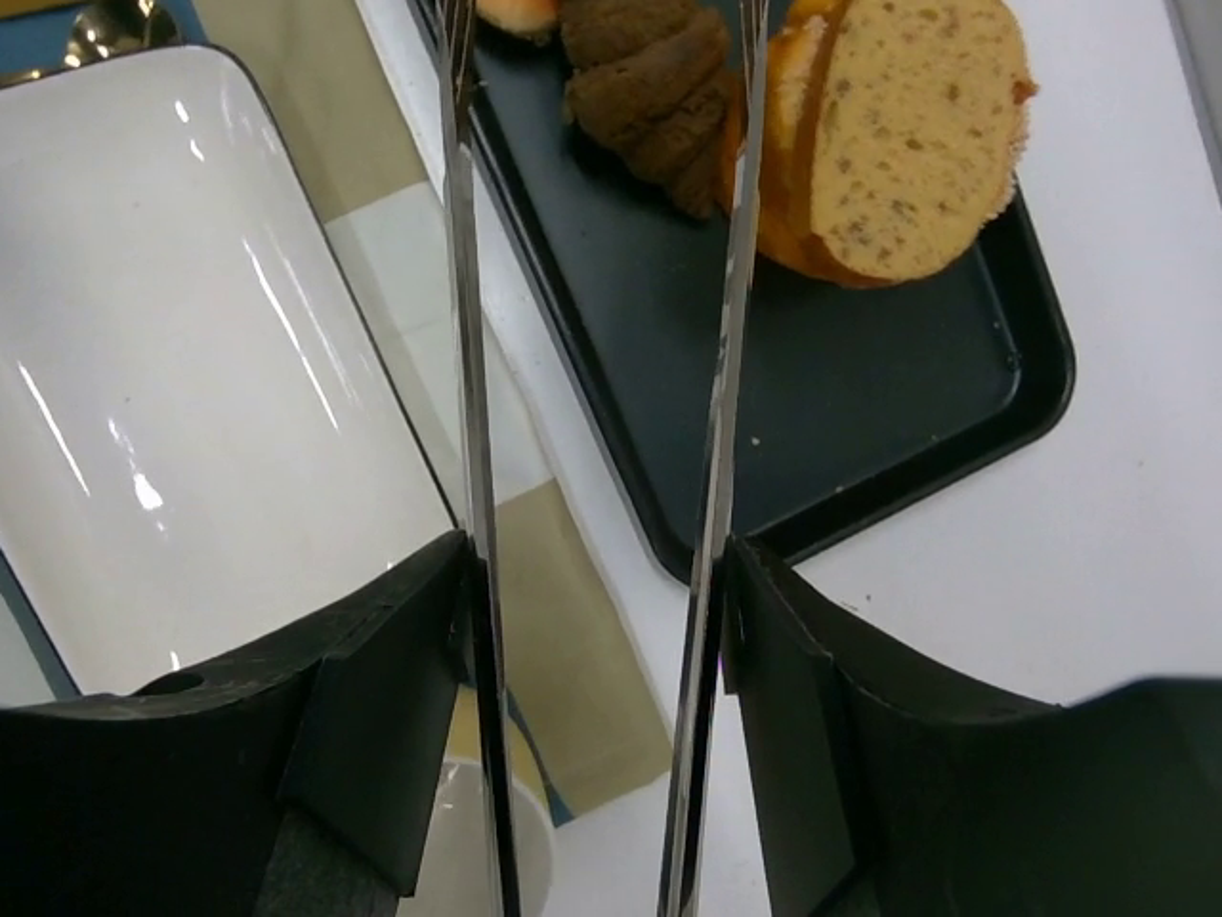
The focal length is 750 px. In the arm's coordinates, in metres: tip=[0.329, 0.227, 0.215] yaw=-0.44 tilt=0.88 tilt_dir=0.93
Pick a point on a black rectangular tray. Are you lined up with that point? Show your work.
Black rectangular tray: at (881, 392)
Going straight down, the gripper lands at: (518, 489)
Offset right in the image ~ 0.183 m
Offset up in the image ~ 0.048 m
Image right, in the arm's axes = (cos(yaw), sin(yaw)) = (cos(-0.44), sin(-0.44)) = (0.905, -0.426)
Image up, in the arm's axes = (-sin(yaw), cos(yaw)) = (0.426, 0.905)
Move = offset right * image right + offset up * image up = 0.183 * (0.905, -0.426) + 0.048 * (0.426, 0.905) = (0.186, -0.035) m
Goal = tip + move = (0.329, 0.227) + (0.186, -0.035) = (0.515, 0.192) m
Distance to move = sqrt(0.186**2 + (-0.035)**2) = 0.189 m
Lined up (within 0.02 m)? 0.189 >= 0.02, so no
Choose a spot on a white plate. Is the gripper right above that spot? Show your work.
White plate: at (214, 472)
Going straight down, the gripper lands at: (518, 489)
Offset right in the image ~ -0.122 m
Offset up in the image ~ 0.009 m
Image right, in the arm's axes = (cos(yaw), sin(yaw)) = (cos(-0.44), sin(-0.44)) = (0.905, -0.426)
Image up, in the arm's axes = (-sin(yaw), cos(yaw)) = (0.426, 0.905)
Move = offset right * image right + offset up * image up = -0.122 * (0.905, -0.426) + 0.009 * (0.426, 0.905) = (-0.107, 0.060) m
Goal = tip + move = (0.329, 0.227) + (-0.107, 0.060) = (0.222, 0.287) m
Distance to move = sqrt((-0.107)**2 + 0.060**2) = 0.123 m
Lined up (within 0.02 m)? 0.123 >= 0.02, so no
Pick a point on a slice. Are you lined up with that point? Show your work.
Slice: at (909, 142)
Going straight down, the gripper lands at: (518, 489)
Offset right in the image ~ 0.126 m
Offset up in the image ~ 0.127 m
Image right, in the arm's axes = (cos(yaw), sin(yaw)) = (cos(-0.44), sin(-0.44)) = (0.905, -0.426)
Image up, in the arm's axes = (-sin(yaw), cos(yaw)) = (0.426, 0.905)
Move = offset right * image right + offset up * image up = 0.126 * (0.905, -0.426) + 0.127 * (0.426, 0.905) = (0.168, 0.061) m
Goal = tip + move = (0.329, 0.227) + (0.168, 0.061) = (0.497, 0.288) m
Distance to move = sqrt(0.168**2 + 0.061**2) = 0.179 m
Lined up (within 0.02 m)? 0.179 >= 0.02, so no
